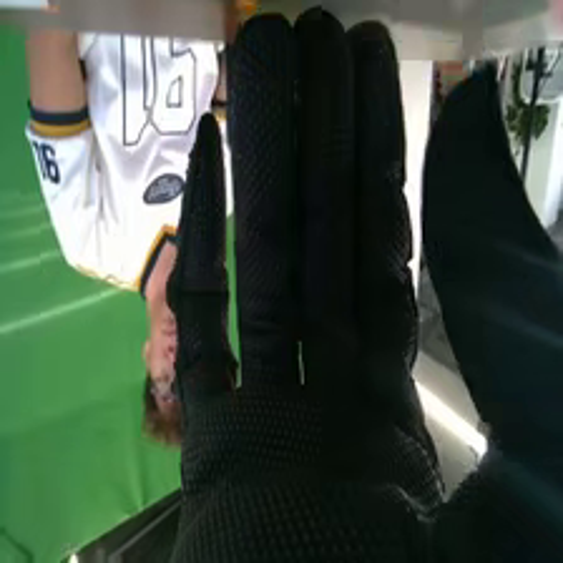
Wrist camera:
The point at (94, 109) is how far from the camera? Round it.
Roughly 60 cm.
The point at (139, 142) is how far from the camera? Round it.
Roughly 64 cm.
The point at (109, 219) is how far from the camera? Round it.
Roughly 67 cm.
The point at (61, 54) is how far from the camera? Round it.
Roughly 55 cm.
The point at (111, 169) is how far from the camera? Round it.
Roughly 63 cm.
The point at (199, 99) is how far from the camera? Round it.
Roughly 69 cm.
